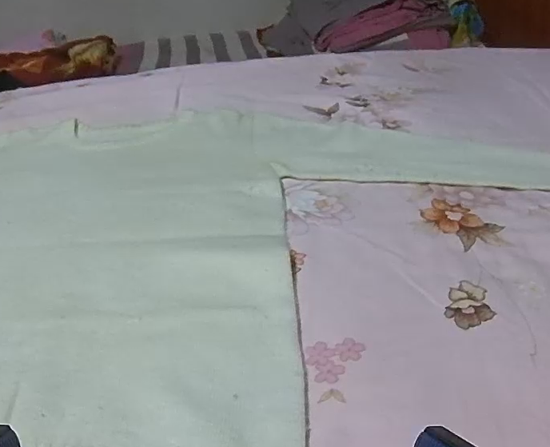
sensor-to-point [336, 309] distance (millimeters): 431
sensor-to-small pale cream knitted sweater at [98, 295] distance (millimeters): 450
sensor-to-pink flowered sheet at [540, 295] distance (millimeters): 437
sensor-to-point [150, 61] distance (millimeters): 1979
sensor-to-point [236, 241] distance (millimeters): 508
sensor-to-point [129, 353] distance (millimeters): 395
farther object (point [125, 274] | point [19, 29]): point [19, 29]
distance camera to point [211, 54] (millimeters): 2014
